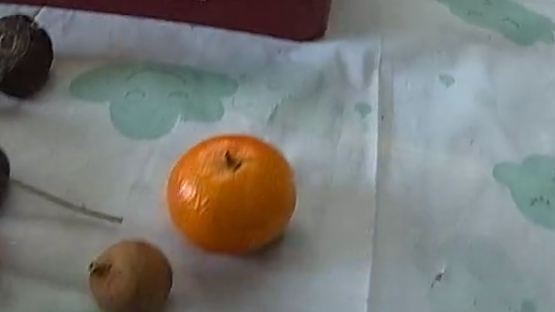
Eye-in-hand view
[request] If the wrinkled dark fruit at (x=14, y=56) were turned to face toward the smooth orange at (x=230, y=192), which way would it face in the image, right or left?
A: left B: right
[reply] B: right
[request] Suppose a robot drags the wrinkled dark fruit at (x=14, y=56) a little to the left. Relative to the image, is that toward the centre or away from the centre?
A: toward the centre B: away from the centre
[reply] B: away from the centre
